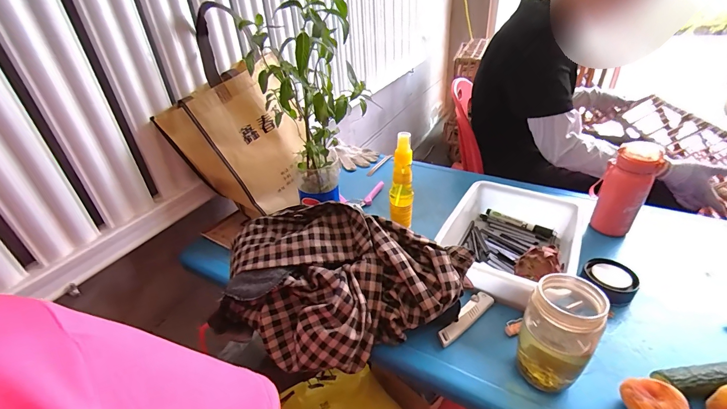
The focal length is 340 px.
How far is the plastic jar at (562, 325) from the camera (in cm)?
39.7
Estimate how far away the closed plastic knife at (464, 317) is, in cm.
49.9
